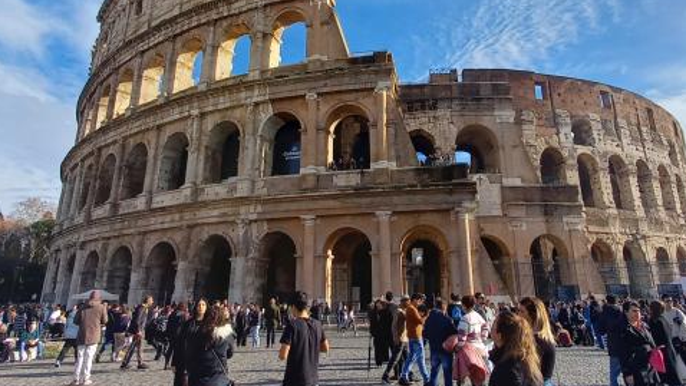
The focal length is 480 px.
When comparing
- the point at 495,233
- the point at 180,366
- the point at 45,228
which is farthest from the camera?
the point at 45,228

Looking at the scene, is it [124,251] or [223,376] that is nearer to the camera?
[223,376]

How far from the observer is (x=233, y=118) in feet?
63.6

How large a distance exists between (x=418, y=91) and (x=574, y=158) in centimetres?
1001

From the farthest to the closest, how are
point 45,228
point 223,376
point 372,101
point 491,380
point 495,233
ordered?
point 45,228 > point 495,233 > point 372,101 > point 223,376 > point 491,380

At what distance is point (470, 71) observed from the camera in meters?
25.1

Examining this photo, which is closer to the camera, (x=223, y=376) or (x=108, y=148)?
(x=223, y=376)

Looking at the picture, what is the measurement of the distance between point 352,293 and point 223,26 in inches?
501

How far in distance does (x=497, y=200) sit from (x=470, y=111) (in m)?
4.91

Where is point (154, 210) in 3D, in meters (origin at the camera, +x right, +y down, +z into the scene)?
(-7.41, 0.57, 19.95)

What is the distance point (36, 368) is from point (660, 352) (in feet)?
42.0

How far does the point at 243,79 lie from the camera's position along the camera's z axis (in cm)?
1935

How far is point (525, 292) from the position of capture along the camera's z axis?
58.6ft

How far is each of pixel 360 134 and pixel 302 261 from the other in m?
6.47

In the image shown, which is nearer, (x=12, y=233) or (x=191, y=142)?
(x=191, y=142)

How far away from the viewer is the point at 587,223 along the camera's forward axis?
24604 millimetres

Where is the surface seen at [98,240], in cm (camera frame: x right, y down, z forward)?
(-1064, 194, 2240)

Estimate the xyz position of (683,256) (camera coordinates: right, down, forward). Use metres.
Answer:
(21.04, 3.85, 28.35)

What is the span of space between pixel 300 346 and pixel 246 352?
32.8 ft

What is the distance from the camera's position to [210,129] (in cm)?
1985

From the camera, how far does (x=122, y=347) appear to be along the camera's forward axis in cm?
1383

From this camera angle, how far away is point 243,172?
60.8 feet

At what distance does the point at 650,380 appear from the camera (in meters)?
5.35
